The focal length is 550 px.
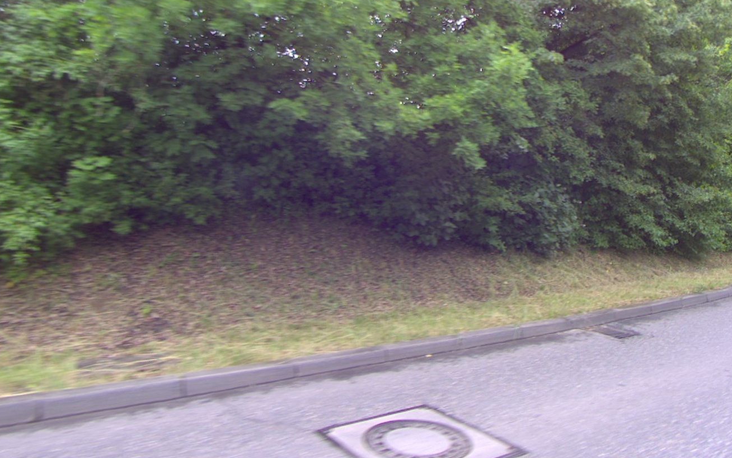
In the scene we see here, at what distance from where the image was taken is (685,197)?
11882 millimetres

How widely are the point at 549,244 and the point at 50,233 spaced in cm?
808

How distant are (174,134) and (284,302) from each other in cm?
250

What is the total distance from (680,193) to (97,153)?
11.4 m

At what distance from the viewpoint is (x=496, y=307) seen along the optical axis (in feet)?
24.4

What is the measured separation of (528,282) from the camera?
931 cm

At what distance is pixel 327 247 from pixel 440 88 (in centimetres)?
269

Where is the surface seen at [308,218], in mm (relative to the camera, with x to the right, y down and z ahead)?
(-894, -167, 8454)

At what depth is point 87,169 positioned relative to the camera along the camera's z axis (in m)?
6.37

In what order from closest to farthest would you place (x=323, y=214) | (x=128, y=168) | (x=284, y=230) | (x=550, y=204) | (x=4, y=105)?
(x=4, y=105), (x=128, y=168), (x=284, y=230), (x=323, y=214), (x=550, y=204)

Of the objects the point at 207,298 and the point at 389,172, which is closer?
the point at 207,298

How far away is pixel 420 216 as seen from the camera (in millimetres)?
8487

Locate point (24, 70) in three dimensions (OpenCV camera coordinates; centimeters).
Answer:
(-394, -175, 613)

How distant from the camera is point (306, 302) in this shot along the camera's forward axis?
6.80m

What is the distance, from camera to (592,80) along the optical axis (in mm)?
9666

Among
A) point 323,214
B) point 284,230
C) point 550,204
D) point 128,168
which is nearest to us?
point 128,168

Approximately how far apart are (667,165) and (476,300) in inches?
322

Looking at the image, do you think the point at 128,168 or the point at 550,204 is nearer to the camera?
the point at 128,168

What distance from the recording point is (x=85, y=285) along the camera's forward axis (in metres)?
5.95

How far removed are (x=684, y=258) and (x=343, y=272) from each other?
31.9 ft

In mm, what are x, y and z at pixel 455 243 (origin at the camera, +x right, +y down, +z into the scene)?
(1541, 243, 9625)

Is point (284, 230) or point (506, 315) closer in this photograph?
point (506, 315)

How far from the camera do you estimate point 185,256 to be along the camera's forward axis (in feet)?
22.4
